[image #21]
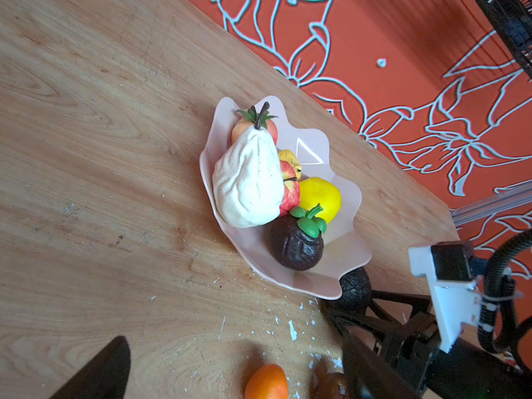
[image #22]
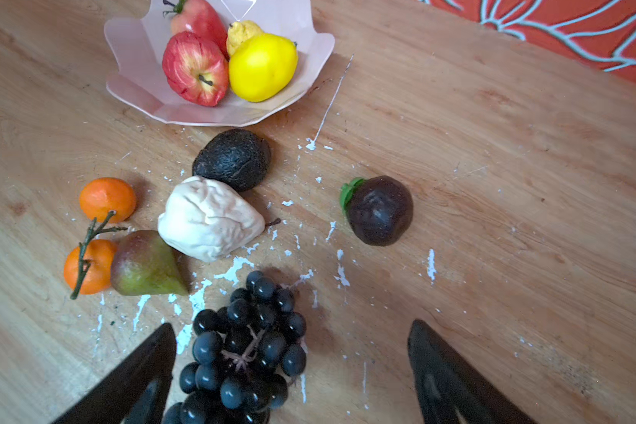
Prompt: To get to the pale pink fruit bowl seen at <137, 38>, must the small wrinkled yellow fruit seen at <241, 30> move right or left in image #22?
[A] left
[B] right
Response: A

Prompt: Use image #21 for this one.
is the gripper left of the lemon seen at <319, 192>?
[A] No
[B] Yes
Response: B

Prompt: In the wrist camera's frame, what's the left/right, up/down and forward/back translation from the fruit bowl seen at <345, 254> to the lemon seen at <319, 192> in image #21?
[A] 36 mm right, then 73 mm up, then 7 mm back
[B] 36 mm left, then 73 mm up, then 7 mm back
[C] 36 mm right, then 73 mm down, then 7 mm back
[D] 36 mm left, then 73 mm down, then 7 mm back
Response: B

